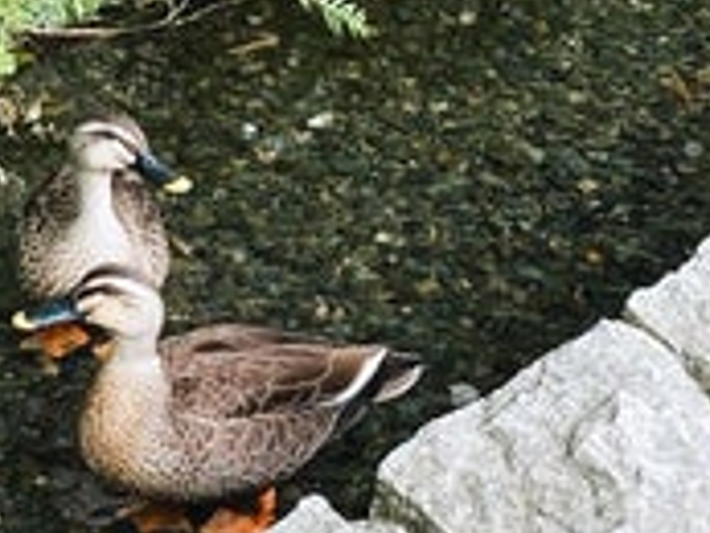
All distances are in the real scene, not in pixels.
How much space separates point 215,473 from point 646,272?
130 centimetres

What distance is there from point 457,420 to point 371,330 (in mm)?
1044

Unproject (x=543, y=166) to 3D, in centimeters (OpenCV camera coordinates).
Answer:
(41, -22, 617)

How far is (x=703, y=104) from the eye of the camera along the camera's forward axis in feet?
21.3

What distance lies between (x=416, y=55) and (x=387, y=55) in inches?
2.7

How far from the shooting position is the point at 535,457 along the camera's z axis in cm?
445

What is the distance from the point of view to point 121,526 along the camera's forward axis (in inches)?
196

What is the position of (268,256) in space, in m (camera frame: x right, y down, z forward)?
(-0.18, -0.02, 5.75)

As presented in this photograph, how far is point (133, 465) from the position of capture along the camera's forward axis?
16.0 ft

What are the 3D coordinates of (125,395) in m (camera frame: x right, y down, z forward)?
(-0.40, 0.22, 4.86)

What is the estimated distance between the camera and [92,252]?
5.31 m

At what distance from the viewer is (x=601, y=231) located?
5.93 metres

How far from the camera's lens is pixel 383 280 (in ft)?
18.7

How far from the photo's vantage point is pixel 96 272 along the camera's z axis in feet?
16.0

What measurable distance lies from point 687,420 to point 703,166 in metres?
1.73

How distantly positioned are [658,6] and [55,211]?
2.07 meters

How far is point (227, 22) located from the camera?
6.77 meters
